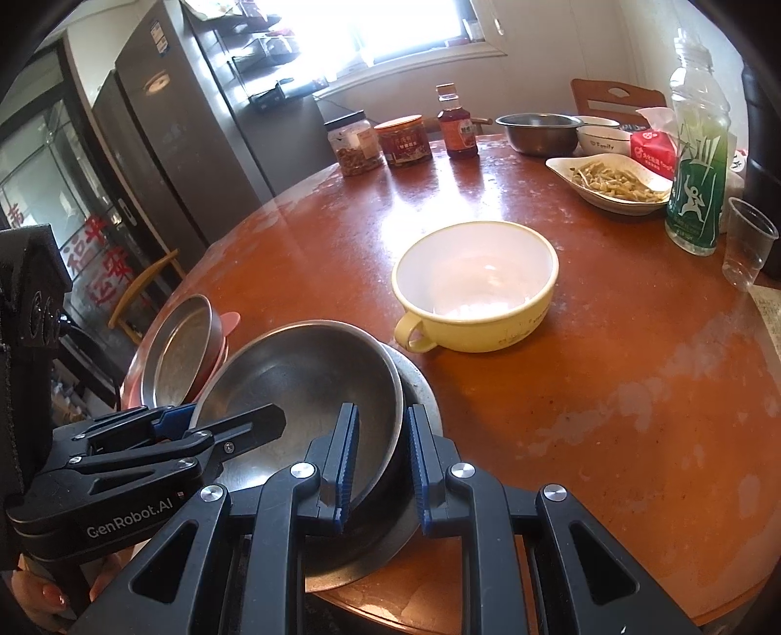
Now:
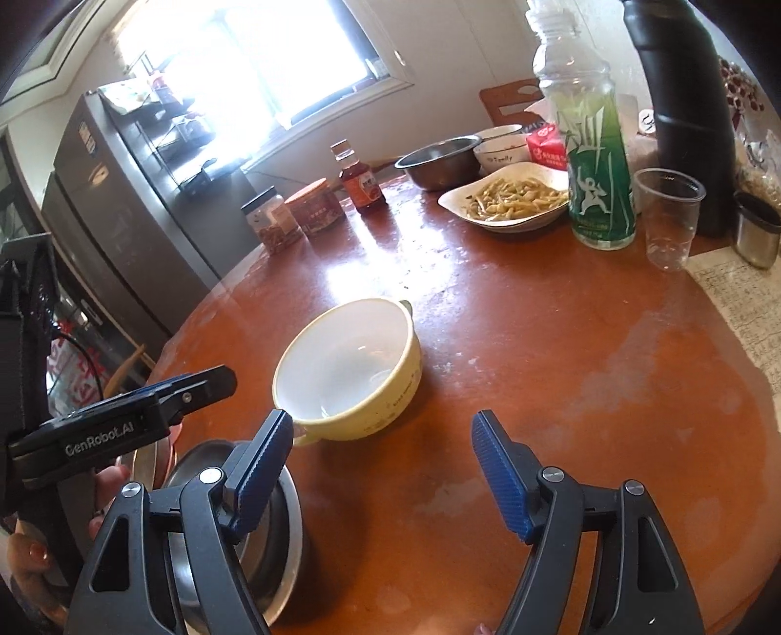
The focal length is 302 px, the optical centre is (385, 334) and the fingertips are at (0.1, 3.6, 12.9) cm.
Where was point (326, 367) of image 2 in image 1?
[447, 273]
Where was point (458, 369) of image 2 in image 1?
[573, 309]
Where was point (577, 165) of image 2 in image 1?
[687, 173]
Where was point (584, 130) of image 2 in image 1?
[701, 147]
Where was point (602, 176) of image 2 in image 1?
[705, 189]
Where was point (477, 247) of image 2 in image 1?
[580, 214]
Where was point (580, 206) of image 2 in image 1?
[680, 208]
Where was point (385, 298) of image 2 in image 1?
[520, 226]
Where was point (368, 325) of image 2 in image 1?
[501, 247]
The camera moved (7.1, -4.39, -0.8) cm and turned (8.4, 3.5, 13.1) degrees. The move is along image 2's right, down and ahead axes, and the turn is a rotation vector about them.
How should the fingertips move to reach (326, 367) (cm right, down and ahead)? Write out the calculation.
In image 1: (447, 273)
Lens distortion: small
Corrected for the turn = (447, 273) rotated by (-8.4, -3.5, -13.1) degrees = (417, 308)
Shift in x = 417 - 326 = 91 px
Pixels from centre = 417 - 385 = 32 px
Depth = (focal length × move right - pixels from centre × move ahead) / shift = (302 × 7.1 - 32 × (-0.8)) / 91 = (2144.2 - (-25.6)) / 91 = 2169.8 / 91 = 23.8 cm
Right of the camera ≈ -4.8 cm
Down from the camera ≈ 2.6 cm
From the fingertips = (right, down, depth) - fingertips = (-4.8, 2.6, 23.8) - (0.1, 3.6, 12.9) = (-4.9, -1.0, 10.9) cm
Is that point where the fingertips would close? no
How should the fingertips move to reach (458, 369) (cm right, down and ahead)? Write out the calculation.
In image 1: (573, 309)
Lens distortion: too large to triangulate
Estimated depth ≈ 21.0 cm
Right of the camera = (x - centre x) × depth / focal length = (458 - 385) × 21.0 / 302 = 5.1 cm
Down from the camera = (y - centre y) × depth / focal length = (369 - 334) × 21.0 / 302 = 2.4 cm
From the fingertips = (right, down, depth) - fingertips = (5.1, 2.4, 21.0) - (0.1, 3.6, 12.9) = (5.0, -1.2, 8.1) cm
Is that point where the fingertips would close? no
